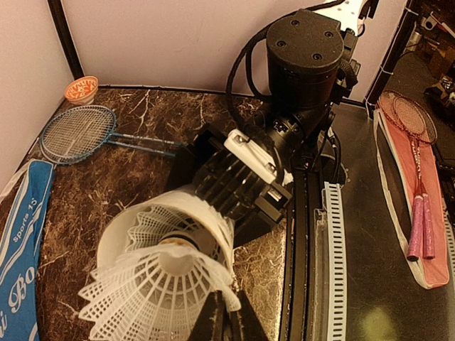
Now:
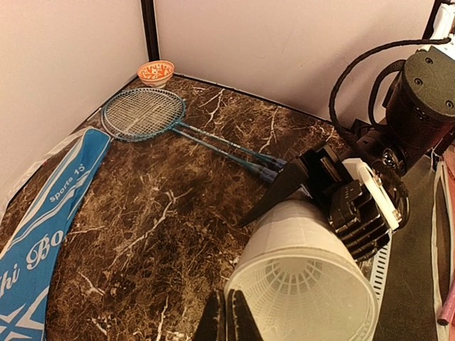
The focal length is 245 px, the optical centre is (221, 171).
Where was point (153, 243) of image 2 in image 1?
hidden
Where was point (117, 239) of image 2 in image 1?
[83, 260]
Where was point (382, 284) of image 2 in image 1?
[341, 238]
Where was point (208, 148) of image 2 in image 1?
[145, 151]
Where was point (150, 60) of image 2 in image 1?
[74, 78]
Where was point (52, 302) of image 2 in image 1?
[44, 336]
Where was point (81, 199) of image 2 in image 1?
[41, 231]
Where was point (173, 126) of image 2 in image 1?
[108, 139]
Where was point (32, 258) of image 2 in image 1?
[13, 301]
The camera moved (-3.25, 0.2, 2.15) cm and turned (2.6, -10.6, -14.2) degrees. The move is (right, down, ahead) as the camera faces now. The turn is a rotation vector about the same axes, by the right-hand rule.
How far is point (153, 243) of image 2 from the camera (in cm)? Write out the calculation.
Same point in image 1: hidden, so can't triangulate
Depth ~ 42.3 cm
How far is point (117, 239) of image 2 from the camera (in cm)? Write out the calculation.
Same point in image 1: (83, 260)
Lens distortion: too large to triangulate
Depth ~ 42.2 cm
